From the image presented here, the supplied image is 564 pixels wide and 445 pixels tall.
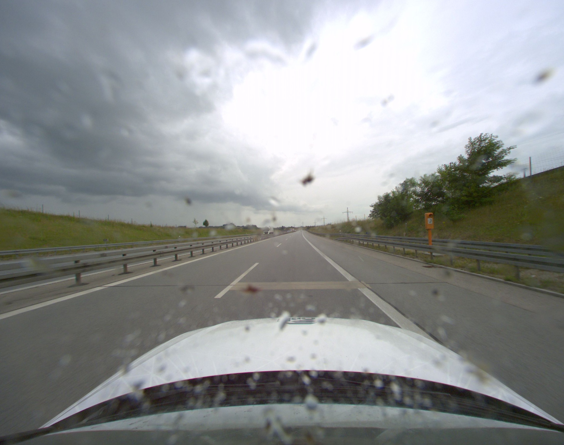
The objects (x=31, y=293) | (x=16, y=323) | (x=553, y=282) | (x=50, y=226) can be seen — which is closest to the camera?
(x=16, y=323)

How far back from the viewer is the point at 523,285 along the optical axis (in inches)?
220

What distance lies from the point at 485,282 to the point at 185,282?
8.62 m

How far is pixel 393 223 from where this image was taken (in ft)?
82.6

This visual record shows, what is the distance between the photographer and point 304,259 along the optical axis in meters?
12.3

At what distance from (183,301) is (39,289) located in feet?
19.2

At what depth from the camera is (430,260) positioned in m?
9.76

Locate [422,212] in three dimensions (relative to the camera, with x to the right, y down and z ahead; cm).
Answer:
(1513, -100, 2430)

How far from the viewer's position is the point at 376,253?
14.8m

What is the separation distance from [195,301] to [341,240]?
87.5 ft

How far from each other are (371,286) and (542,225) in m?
9.50

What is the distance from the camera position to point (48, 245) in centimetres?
2315

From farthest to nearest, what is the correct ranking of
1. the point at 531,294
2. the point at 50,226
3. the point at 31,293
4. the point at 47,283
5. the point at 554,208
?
the point at 50,226 > the point at 554,208 > the point at 47,283 > the point at 31,293 > the point at 531,294

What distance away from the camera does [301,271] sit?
8.77 meters

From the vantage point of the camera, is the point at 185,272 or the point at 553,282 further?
the point at 185,272

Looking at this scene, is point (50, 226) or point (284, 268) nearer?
point (284, 268)

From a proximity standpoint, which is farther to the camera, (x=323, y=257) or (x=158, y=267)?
(x=323, y=257)

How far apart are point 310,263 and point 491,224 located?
10.3 m

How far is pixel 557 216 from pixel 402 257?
6307 mm

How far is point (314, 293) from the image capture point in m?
5.59

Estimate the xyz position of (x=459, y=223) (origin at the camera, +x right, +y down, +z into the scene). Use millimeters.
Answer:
(11667, 110, 14645)

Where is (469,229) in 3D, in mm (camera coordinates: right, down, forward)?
(11166, 425, 13262)

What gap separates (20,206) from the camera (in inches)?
1133
